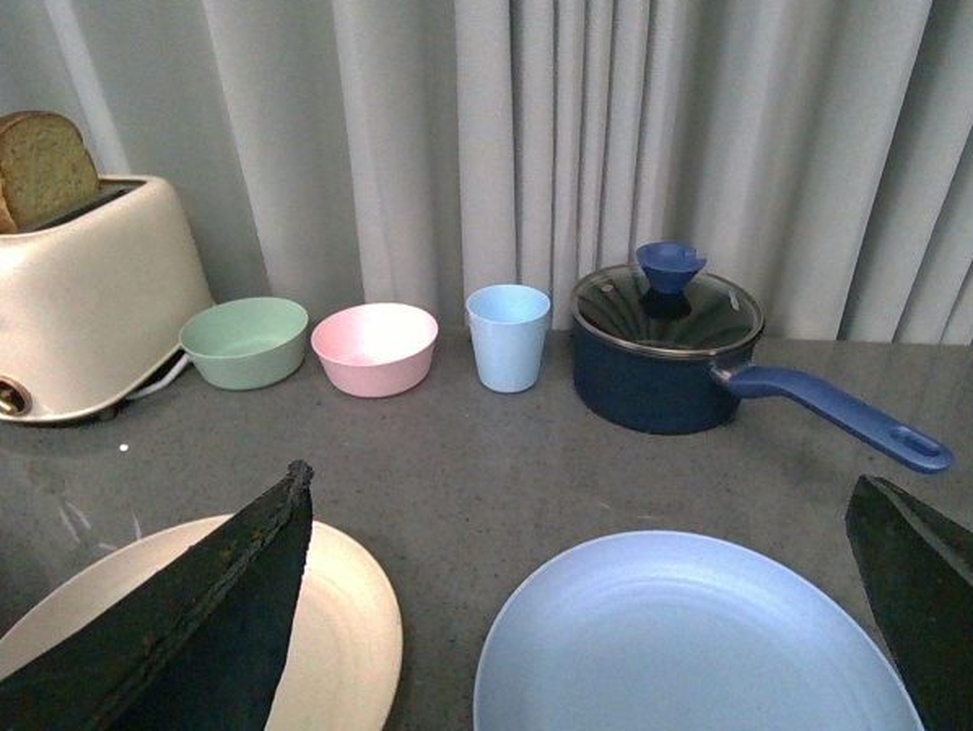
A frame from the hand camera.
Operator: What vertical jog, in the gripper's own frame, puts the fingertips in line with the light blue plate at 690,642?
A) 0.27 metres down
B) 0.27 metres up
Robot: A)
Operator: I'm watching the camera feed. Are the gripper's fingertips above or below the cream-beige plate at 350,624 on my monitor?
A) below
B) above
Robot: B)
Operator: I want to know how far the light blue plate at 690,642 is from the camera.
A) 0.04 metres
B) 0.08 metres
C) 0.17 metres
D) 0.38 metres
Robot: D)
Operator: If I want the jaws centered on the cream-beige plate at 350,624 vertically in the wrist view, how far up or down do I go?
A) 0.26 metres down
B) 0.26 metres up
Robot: A)
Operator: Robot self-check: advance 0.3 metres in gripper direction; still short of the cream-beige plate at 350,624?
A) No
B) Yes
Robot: A)
